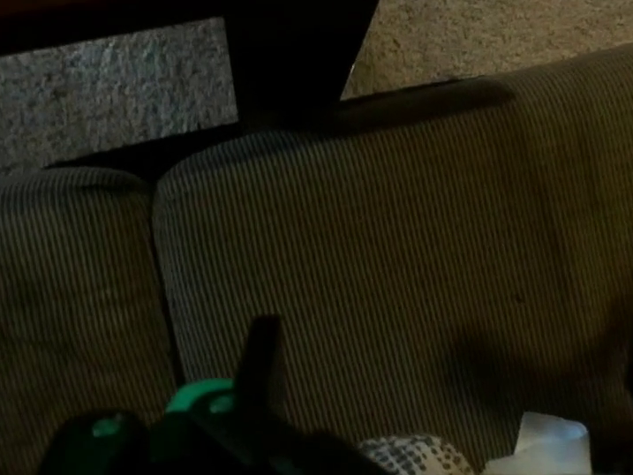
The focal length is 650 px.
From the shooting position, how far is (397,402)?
0.555 meters

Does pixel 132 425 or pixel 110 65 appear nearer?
pixel 132 425

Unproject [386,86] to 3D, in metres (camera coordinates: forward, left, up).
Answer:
(1.006, -0.108, 0.234)

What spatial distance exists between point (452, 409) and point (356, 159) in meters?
0.233

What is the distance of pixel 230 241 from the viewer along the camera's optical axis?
542mm

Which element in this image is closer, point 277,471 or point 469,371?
point 277,471

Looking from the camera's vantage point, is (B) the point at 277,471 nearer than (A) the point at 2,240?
Yes

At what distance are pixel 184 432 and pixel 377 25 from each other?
97.8 cm

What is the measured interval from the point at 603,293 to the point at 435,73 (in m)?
0.540

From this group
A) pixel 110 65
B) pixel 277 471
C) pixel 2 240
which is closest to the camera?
pixel 277 471

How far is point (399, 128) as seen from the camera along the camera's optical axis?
56.1 centimetres

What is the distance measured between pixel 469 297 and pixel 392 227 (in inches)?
3.61

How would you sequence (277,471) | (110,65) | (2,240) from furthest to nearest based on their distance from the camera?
(110,65)
(2,240)
(277,471)

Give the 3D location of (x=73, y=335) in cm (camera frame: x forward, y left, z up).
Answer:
(54.9, 20.4, -8.2)

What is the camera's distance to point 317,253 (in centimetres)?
54.8

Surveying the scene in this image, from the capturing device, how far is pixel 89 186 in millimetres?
555

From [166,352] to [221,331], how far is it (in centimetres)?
5.7

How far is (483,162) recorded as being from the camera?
1.848 ft

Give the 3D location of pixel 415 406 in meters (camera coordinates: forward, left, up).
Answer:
(0.556, -0.086, -0.147)

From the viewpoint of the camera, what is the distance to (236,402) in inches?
4.58

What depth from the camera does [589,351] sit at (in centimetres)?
57.8

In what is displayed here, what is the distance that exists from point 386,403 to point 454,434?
0.222ft

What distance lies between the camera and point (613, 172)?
582 mm
